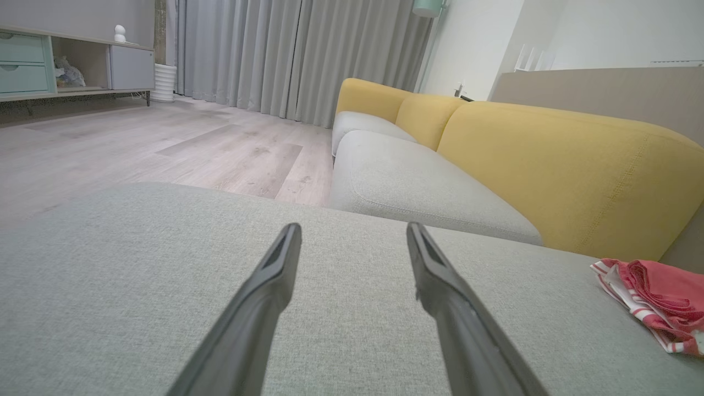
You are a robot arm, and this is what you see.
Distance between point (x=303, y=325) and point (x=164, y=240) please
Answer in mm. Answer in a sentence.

A straight line from point (x=303, y=325) to point (x=164, y=240) would be 180 mm long.

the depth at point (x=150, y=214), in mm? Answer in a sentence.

Relative to the camera, point (x=150, y=214) sits at a depth of 319 mm.

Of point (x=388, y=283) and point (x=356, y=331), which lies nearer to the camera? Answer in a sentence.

Of point (x=388, y=283) and point (x=356, y=331), the one in front from the camera's view is point (x=356, y=331).

